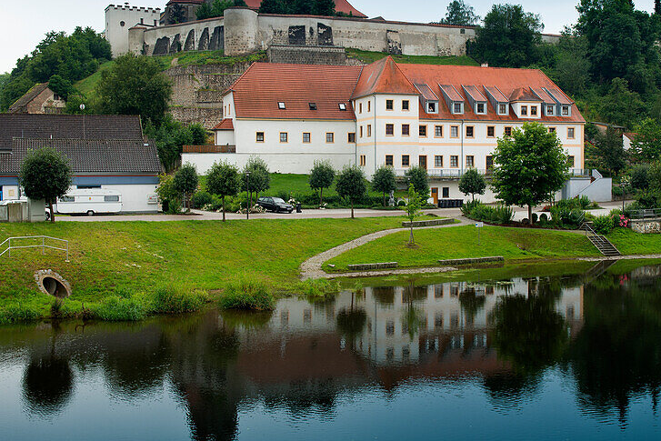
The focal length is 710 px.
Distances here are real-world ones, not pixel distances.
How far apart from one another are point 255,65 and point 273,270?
29143 millimetres

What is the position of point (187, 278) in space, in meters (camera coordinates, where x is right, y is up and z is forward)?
(-5.55, -2.25, 28.31)

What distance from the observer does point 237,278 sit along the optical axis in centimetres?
2814

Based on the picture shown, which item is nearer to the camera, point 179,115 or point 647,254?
point 647,254

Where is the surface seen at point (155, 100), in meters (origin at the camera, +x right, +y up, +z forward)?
(-14.83, 10.26, 61.39)

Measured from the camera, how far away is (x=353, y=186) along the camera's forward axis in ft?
134

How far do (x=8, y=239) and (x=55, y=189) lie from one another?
398 centimetres

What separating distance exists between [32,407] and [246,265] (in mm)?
14727

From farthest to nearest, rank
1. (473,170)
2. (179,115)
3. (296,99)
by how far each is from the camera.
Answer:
(179,115)
(296,99)
(473,170)

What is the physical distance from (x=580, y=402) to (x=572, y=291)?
518 inches

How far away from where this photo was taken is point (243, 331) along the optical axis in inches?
894

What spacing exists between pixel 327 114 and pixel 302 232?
2027 cm

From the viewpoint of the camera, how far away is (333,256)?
109 ft

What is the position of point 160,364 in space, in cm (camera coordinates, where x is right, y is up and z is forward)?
(-452, -382, 1952)

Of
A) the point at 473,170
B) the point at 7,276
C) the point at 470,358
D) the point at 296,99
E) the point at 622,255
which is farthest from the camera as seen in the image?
the point at 296,99

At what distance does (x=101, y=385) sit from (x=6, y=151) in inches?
1105

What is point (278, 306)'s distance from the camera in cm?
2630

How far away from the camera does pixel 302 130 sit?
5334cm

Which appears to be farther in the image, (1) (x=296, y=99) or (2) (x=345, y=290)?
(1) (x=296, y=99)

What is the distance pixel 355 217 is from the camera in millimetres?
39883

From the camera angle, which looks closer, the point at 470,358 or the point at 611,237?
the point at 470,358

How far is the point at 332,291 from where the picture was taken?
2854 cm

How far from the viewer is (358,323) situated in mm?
23838
